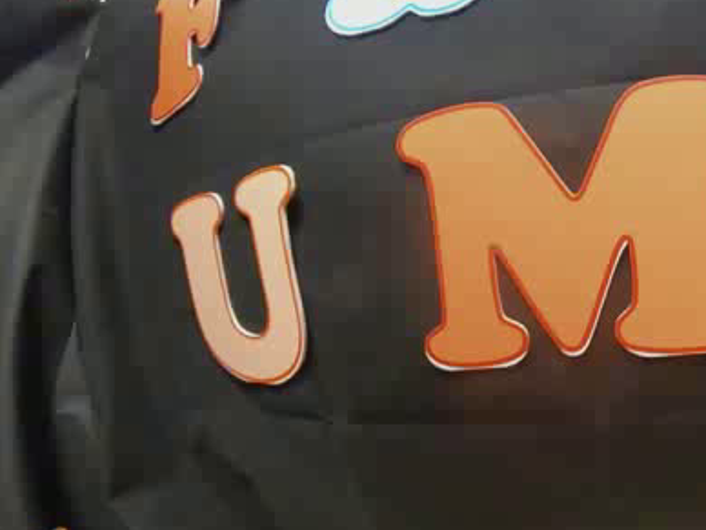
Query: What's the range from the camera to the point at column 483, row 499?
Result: 64.3 cm
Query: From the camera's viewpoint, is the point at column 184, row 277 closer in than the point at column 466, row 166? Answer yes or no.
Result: no
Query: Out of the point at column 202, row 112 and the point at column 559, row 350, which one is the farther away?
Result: the point at column 202, row 112
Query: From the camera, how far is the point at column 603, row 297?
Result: 52.8 cm
